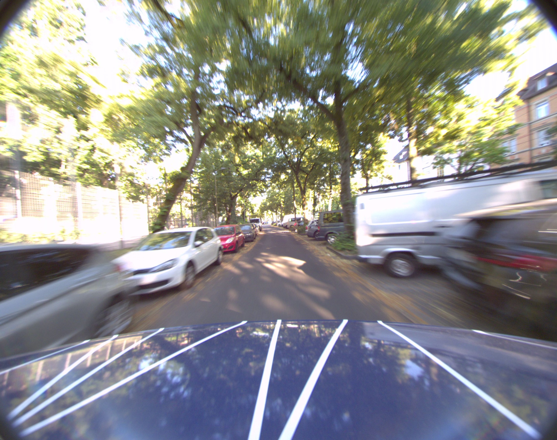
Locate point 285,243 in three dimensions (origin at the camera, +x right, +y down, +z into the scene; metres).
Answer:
(0.42, 1.52, 13.90)

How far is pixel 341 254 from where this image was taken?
794 cm

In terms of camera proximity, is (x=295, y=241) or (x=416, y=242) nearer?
(x=416, y=242)

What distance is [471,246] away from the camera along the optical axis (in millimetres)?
2572

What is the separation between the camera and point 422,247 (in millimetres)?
4276

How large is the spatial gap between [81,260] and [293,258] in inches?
265

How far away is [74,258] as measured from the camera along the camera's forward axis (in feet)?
8.15

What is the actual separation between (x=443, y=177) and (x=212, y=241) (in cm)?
4730

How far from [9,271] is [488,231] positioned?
16.6 ft

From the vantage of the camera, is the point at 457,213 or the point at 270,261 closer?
the point at 457,213

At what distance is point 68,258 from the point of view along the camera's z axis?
8.05 feet

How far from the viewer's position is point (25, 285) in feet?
6.19

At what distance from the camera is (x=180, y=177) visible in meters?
10.8

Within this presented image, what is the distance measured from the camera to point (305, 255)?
9028mm

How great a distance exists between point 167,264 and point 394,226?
17.2 feet

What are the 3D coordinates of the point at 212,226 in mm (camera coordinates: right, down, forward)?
(-9621, 646, 28115)

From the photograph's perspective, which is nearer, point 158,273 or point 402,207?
point 158,273

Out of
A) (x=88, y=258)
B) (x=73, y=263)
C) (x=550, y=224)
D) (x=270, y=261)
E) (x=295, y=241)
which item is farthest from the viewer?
(x=295, y=241)

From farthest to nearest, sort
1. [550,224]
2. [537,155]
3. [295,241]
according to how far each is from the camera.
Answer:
[537,155] > [295,241] > [550,224]

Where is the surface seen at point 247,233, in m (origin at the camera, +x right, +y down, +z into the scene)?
(-2.47, 0.87, 14.81)

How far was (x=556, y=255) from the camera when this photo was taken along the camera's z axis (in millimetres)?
1843

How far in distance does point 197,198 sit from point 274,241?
36.3 feet

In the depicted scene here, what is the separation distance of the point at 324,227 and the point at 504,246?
8.74 m
